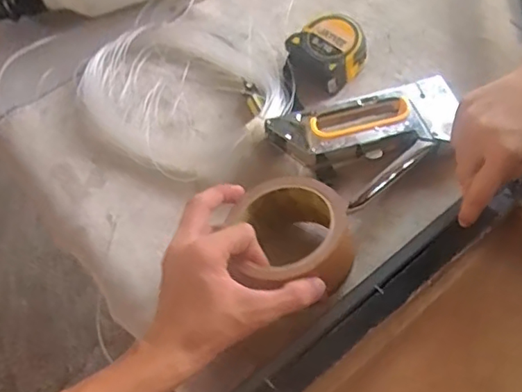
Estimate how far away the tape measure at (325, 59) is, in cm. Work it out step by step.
Edge pixels: (301, 72), (357, 23)
Physical size ≈ 7.4 cm
Apparent size = √((357 - 301)² + (72 - 23)²) = 74 px
Focal length ≈ 550 px
Depth = focal length · physical size / apparent size = 550 · 7.4 / 74 = 55.0 cm
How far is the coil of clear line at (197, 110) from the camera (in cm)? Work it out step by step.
Edge pixels: (78, 96), (293, 96)
Physical size ≈ 21.1 cm
Apparent size = 293 - 78 = 215 px
Depth = focal length · physical size / apparent size = 550 · 21.1 / 215 = 54.0 cm
